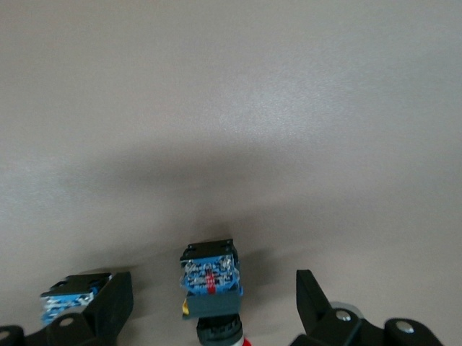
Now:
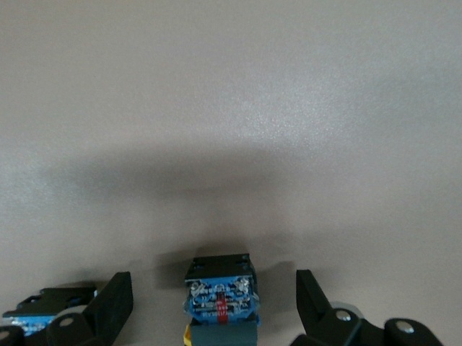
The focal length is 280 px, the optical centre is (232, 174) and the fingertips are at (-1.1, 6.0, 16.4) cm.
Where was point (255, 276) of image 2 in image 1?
[236, 256]
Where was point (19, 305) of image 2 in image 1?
[52, 288]
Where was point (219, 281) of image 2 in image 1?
[207, 260]
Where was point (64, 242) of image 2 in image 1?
[82, 237]
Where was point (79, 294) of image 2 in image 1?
[97, 278]
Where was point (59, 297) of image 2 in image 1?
[82, 281]
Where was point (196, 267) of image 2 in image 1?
[189, 251]
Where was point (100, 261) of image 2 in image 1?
[113, 251]
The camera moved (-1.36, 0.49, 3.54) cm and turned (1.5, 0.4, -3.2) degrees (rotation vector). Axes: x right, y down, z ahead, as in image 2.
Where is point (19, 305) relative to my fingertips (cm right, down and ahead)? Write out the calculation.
In image 1: (52, 288)
Lens distortion: small, but the shift is too small to rely on once the turn is undone
Depth ≈ 14.7 cm
Right of the camera ≈ -11.3 cm
Down from the camera ≈ 7.0 cm
Offset = (right, down, depth) - fingertips = (-11.3, 7.0, 14.7) - (-1.1, 6.0, 16.4) = (-10.2, 1.0, -1.7) cm
Between the fingers? no
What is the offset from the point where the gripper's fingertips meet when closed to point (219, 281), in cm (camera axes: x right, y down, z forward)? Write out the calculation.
In image 1: (207, 260)
Lens distortion: small
With the camera's turn undone = (207, 260) rotated by (-1.5, -0.4, 3.2) degrees = (200, 267)
Shift in x = 200 - 219 = -19 px
Pixels from centre = 200 - 232 = -32 px
Depth = (focal length · move right - pixels from centre · move ahead) / shift = (280 · (-1.36) - (-32) · 3.54) / (-19) = (-380.8 - (-113.28)) / (-19) = -267.52 / (-19) = 14.1 cm
Right of the camera = (x - centre x) · depth / focal length = (219 - 232) · 14.1 / 280 = -0.7 cm
Down from the camera = (y - centre y) · depth / focal length = (281 - 174) · 14.1 / 280 = 5.4 cm
Offset = (right, down, depth) - fingertips = (-0.7, 5.4, 14.1) - (-1.1, 6.0, 16.4) = (0.4, -0.6, -2.3) cm
Between the fingers? yes
